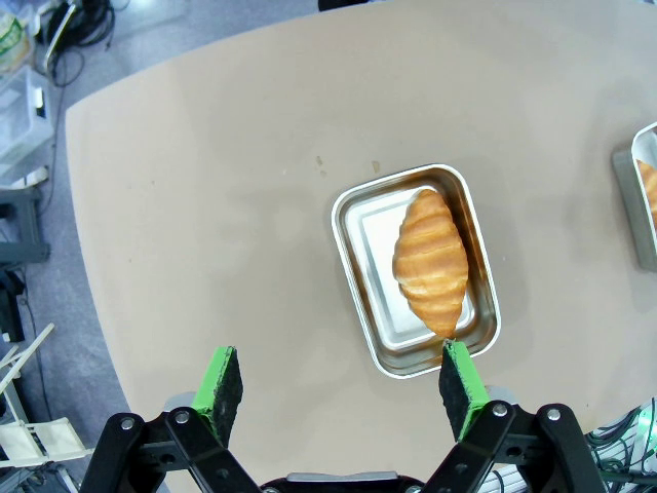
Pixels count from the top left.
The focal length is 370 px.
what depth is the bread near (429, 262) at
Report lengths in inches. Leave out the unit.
13.0

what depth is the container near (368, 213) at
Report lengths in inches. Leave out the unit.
14.5

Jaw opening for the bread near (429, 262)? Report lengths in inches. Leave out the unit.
2.8

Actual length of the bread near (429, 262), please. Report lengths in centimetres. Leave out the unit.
13.5

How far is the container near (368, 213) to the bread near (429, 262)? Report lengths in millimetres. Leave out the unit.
80

